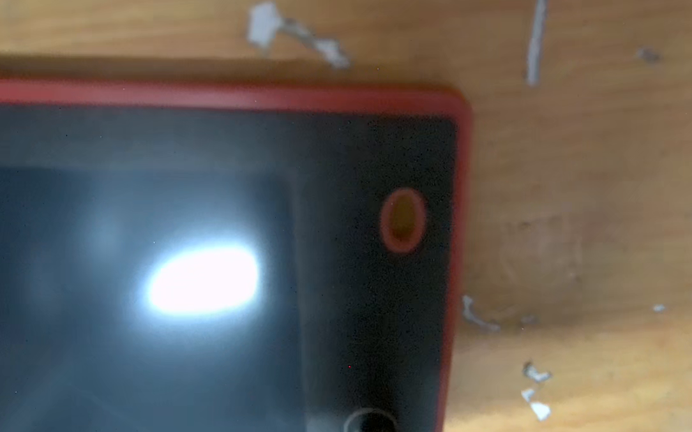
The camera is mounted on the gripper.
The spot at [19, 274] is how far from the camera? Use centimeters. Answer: About 7.2 centimeters.
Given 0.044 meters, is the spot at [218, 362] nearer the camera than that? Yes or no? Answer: No
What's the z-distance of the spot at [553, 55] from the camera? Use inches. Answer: 2.4 inches, roughly.
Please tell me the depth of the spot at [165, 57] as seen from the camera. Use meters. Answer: Close to 0.061 meters.
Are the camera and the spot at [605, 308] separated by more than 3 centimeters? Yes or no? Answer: Yes
